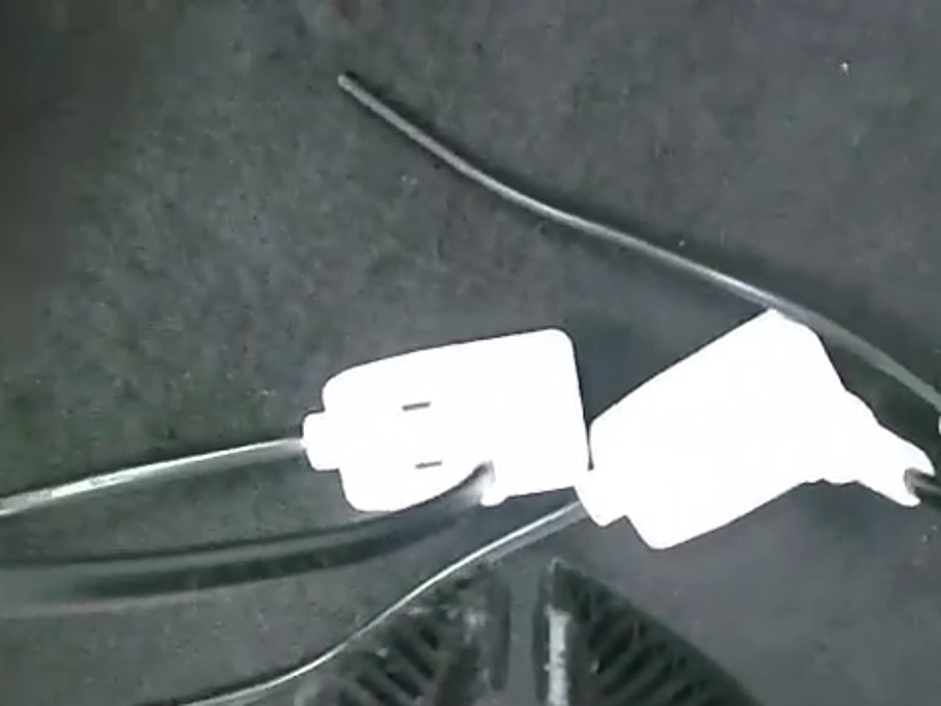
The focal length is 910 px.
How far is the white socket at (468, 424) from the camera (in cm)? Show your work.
True size ≈ 5.6 cm
Opposite edges: (305, 451), (581, 407)
Size in the image = sqrt((581 - 305)^2 + (451 - 407)^2) = 279 px
Depth = focal length * true size / size in the image = 910 * 5.6 / 279 = 18.3 cm
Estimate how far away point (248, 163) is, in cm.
17.6
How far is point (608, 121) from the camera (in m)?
0.17
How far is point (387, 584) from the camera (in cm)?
21.1
